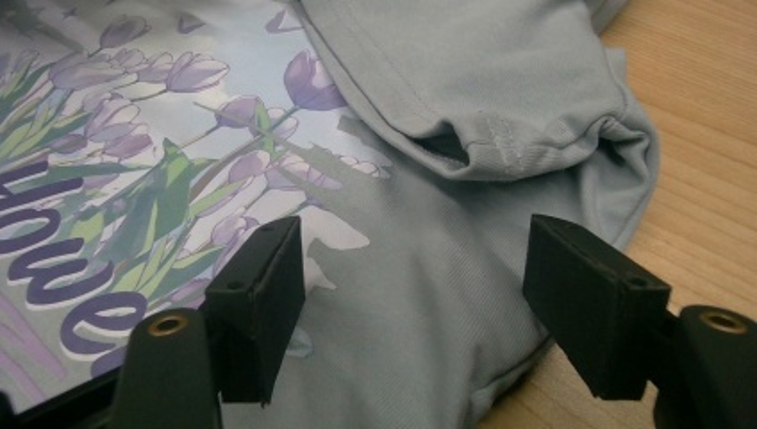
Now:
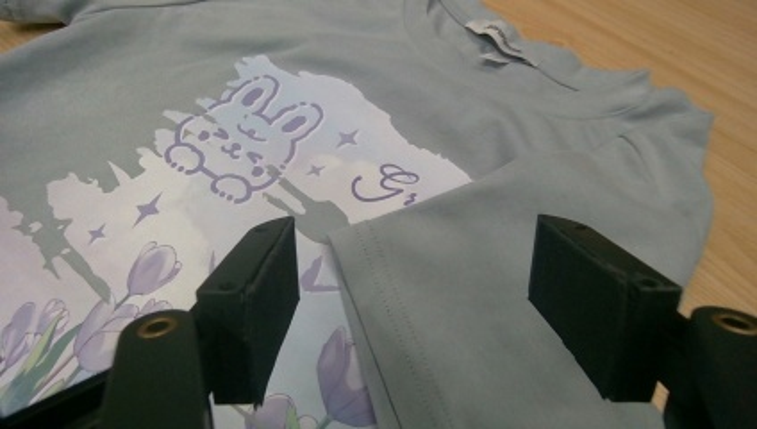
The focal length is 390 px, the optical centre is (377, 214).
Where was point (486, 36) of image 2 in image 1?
out of view
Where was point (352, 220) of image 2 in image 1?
out of view
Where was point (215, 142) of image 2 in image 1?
out of view
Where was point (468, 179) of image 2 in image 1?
out of view
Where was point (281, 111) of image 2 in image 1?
out of view
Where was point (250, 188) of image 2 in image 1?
out of view
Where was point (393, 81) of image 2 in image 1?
out of view
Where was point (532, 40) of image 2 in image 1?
out of view
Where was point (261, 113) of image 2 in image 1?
out of view
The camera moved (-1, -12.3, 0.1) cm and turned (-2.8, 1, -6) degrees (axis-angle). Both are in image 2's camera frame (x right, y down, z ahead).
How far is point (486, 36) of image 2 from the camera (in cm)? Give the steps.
Match in image 1: out of view, so can't triangulate
Depth by eye ≈ 24.9 cm
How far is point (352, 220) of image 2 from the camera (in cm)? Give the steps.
Match in image 1: out of view, so can't triangulate
Depth by eye ≈ 17.8 cm
